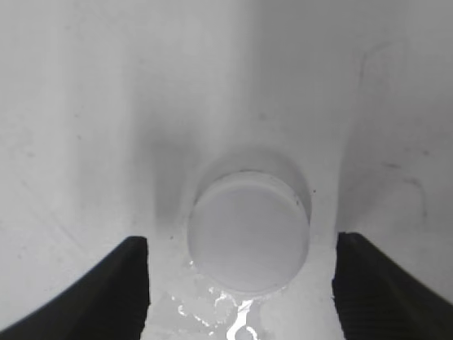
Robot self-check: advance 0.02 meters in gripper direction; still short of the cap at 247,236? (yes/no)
no
